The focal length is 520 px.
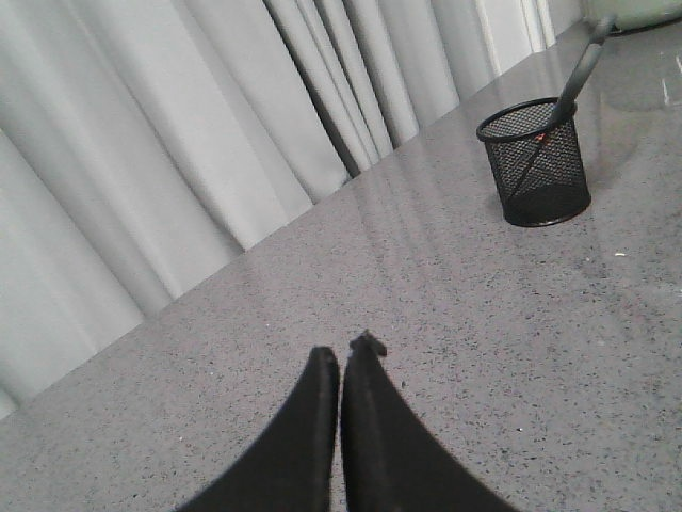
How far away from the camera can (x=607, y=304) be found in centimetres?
37.7

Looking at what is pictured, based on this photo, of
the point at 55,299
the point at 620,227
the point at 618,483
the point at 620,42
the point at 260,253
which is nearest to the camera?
the point at 618,483

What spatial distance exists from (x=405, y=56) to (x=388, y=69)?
0.256 ft

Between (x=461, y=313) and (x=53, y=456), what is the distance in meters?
0.377

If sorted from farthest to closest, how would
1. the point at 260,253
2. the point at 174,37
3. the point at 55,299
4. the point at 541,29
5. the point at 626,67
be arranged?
the point at 541,29 > the point at 626,67 > the point at 260,253 > the point at 174,37 > the point at 55,299

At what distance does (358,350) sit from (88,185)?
1.855ft

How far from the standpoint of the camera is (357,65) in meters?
0.832

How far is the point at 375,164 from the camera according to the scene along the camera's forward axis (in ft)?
2.724

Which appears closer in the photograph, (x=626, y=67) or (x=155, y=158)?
(x=155, y=158)

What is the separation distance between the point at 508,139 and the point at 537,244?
9.8 centimetres

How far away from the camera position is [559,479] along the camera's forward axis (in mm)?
278

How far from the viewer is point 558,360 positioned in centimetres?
34.9

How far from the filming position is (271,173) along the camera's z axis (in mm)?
712

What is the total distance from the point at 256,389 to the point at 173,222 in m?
0.281

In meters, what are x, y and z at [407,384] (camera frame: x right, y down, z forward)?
(0.048, 0.108, 0.380)

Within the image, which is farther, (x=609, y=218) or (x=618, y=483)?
(x=609, y=218)

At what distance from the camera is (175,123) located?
2.106 feet

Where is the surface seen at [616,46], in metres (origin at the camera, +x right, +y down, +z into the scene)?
(0.466, -0.319, 0.900)

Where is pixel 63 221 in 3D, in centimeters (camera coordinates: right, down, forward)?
(-29.9, -1.5, 57.0)

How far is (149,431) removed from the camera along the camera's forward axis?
0.446 m

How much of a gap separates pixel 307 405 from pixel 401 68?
0.907 meters

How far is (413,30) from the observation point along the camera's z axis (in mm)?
901

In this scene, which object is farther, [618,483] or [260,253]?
[260,253]
